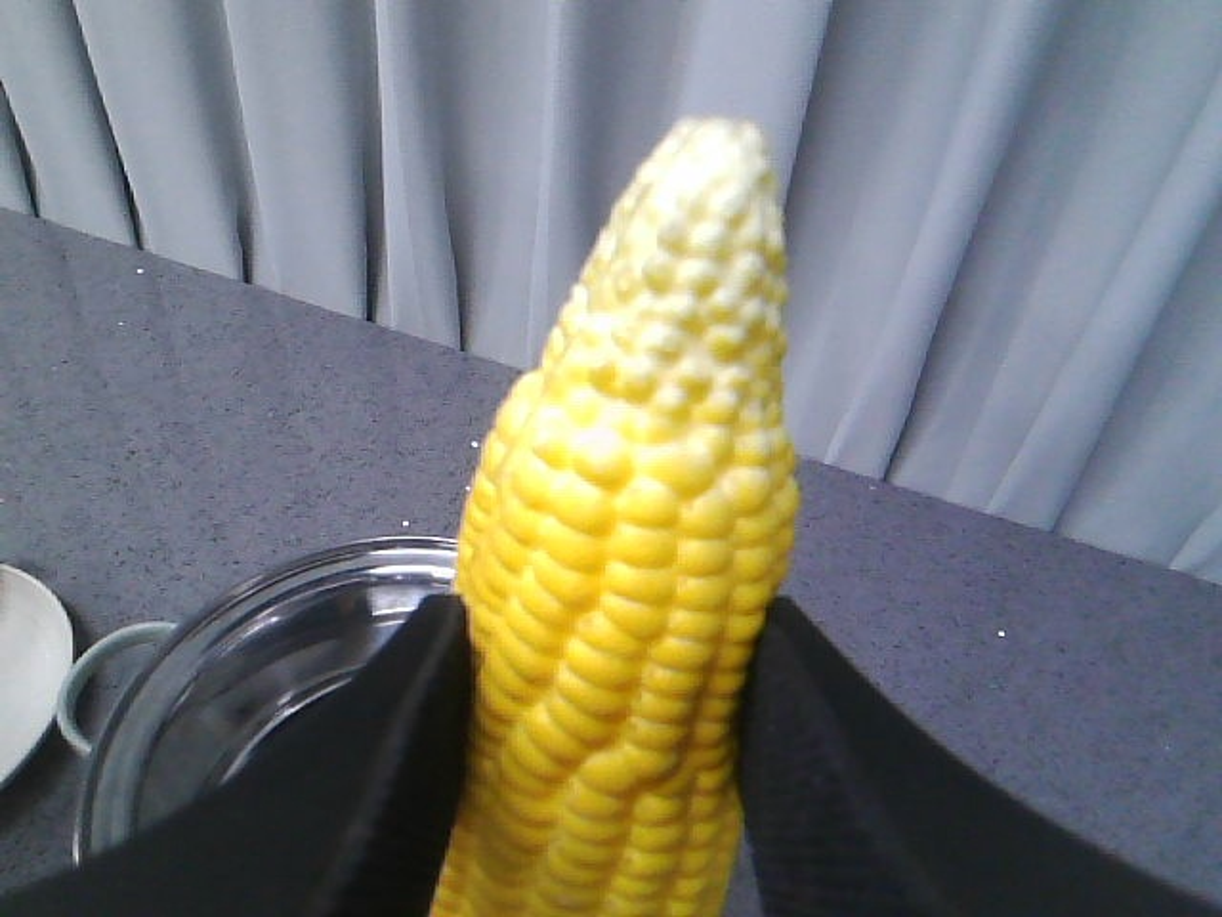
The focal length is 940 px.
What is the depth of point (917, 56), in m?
0.552
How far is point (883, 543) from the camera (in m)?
0.668
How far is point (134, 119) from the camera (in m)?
0.758
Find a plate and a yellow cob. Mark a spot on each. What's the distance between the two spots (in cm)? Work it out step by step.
Plate: pixel (35, 631), depth ~ 53.8 cm
Yellow cob: pixel (625, 539), depth ~ 9.8 cm
Gap across the image ~ 34.7 cm
Depth gap = 53.8 - 9.8 = 44.0 cm
Straight-line distance = sqrt(gap across the image**2 + depth gap**2) = sqrt(34.7**2 + 44.0**2) = 56.0 cm
